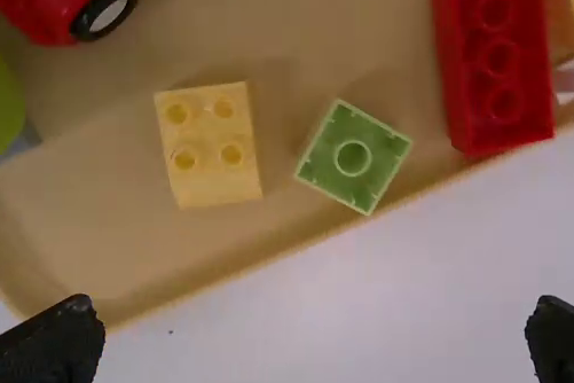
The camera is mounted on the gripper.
**Question:** Relative to the gripper, is the pale yellow block seen at x=209, y=145 on the left side? Answer yes or no.
**Answer:** yes

**Question:** Does the small green block seen at x=352, y=157 lie to the left of the gripper? Answer yes or no.
**Answer:** no

**Question:** If the robot's other arm moved the red block seen at x=496, y=56 into line with this gripper, toward which side of the image would it move it?
**Answer:** left

